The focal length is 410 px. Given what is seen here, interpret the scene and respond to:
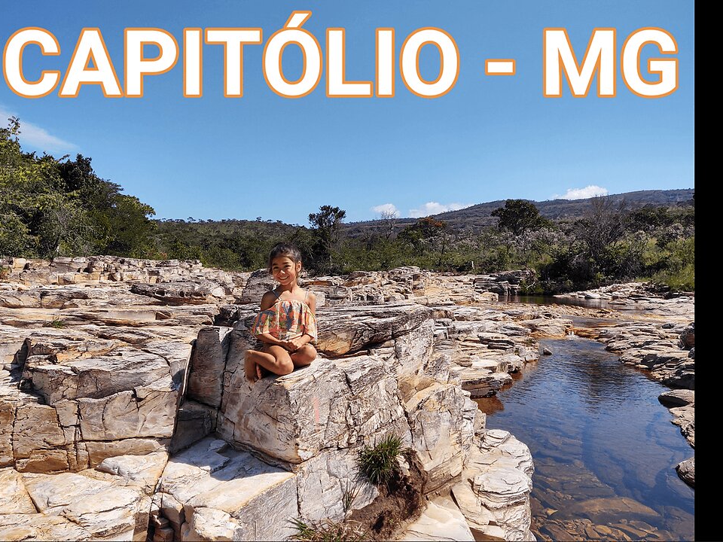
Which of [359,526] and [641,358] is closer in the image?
[359,526]

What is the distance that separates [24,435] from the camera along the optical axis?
11.2 feet

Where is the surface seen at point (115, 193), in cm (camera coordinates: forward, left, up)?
(4185, 2590, 813)

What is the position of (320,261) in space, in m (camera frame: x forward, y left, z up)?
(42.55, 4.29, 0.97)

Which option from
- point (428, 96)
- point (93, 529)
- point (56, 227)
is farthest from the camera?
point (56, 227)

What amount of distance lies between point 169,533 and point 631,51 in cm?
656

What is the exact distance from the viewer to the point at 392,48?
4.94 meters

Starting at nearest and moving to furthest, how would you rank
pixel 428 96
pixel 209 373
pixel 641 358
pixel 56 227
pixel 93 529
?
pixel 93 529
pixel 209 373
pixel 428 96
pixel 641 358
pixel 56 227

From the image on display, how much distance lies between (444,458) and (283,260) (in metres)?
2.91

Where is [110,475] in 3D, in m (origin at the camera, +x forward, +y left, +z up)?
(3.36, 2.13, -1.73)

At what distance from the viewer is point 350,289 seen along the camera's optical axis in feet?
70.3

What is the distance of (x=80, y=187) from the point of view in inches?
1435

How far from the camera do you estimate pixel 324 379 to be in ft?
12.4

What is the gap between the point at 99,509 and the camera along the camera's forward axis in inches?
115

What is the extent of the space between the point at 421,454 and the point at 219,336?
2472 mm

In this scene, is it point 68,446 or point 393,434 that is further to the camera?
point 393,434

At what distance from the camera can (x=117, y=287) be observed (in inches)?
444

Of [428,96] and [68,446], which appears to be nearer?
[68,446]

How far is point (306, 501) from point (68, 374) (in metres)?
2.45

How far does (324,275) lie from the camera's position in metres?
37.7

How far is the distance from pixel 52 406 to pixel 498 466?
5.00m

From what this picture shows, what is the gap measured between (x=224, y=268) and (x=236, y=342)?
37.0 meters

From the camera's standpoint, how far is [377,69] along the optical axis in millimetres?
4841
